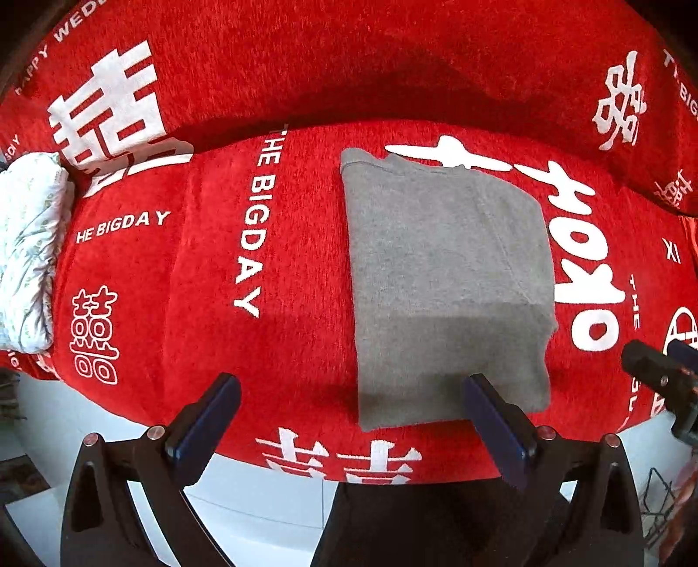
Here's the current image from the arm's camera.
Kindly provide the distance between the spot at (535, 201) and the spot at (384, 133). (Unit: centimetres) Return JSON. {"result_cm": 23.9}
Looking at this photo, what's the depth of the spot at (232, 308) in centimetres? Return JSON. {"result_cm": 32.7}
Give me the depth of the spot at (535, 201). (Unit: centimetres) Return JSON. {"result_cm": 26.8}
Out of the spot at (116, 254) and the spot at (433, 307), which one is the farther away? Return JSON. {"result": "spot at (116, 254)"}
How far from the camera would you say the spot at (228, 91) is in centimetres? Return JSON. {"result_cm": 29.2}
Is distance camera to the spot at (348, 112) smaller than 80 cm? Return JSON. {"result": true}
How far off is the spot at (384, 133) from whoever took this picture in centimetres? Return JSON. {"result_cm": 35.7}
